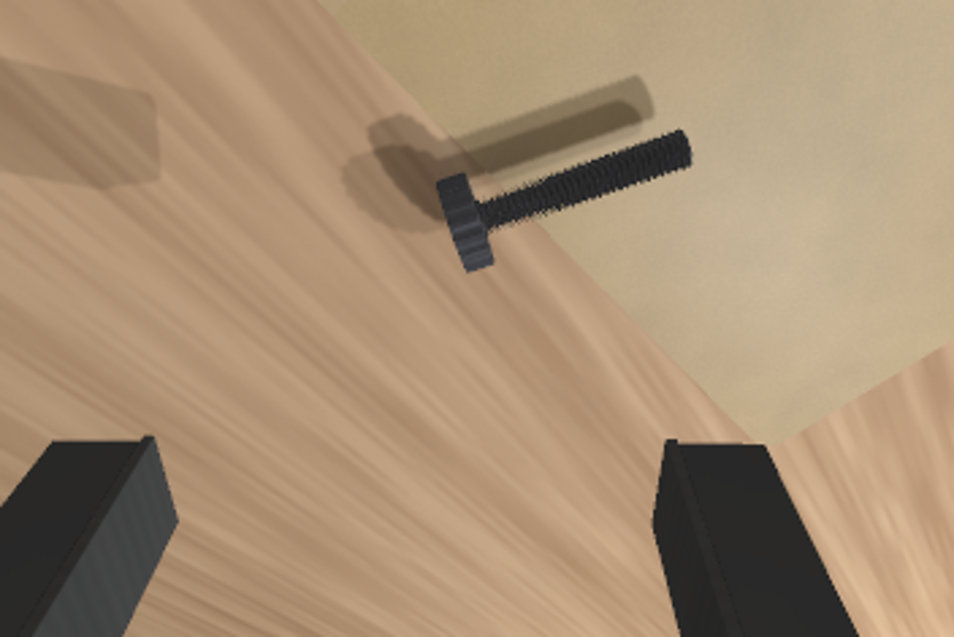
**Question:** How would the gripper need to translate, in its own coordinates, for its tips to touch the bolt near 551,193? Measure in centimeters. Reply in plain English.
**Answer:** Your fingertips get to the bolt near 551,193 if you move the hand 2.3 centimetres to the right, 2.0 centimetres up and 6.0 centimetres forward.

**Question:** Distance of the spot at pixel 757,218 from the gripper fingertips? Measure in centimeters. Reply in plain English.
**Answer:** Straight-line range from the fingertips to the spot at pixel 757,218: 10.9 centimetres.

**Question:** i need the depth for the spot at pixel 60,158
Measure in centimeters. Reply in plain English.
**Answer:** Looking through the camera, the spot at pixel 60,158 is about 13.8 centimetres away.

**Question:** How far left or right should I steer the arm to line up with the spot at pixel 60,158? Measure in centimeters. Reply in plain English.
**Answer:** The side-to-side move that centers the gripper on the spot at pixel 60,158 is 6.8 centimetres to the left.

